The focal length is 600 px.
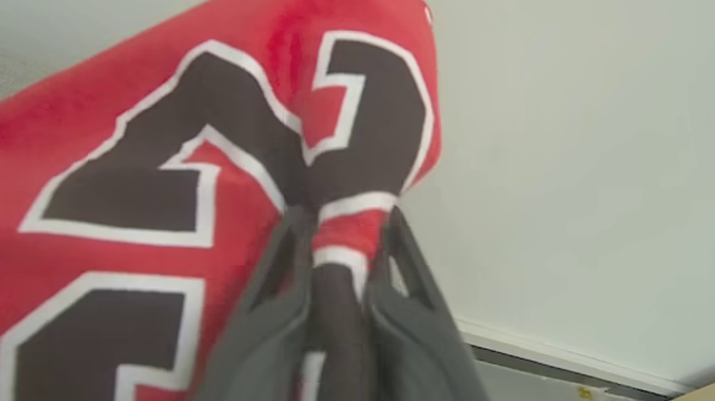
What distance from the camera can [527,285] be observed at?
62.3 centimetres

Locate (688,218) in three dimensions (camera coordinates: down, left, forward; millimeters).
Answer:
(17, -316, 561)

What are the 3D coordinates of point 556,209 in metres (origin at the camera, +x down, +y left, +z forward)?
(0.008, -0.181, 0.538)

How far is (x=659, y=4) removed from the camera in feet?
1.30

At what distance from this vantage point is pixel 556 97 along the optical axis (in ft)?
1.46

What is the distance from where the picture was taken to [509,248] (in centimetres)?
57.3

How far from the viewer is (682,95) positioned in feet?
1.49

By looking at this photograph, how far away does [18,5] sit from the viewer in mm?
361

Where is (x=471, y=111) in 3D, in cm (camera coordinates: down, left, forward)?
(-6.7, -8.7, 44.8)

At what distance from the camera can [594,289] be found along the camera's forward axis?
640 mm

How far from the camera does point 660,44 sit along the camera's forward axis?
0.42m

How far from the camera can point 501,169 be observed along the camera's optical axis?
49.5cm
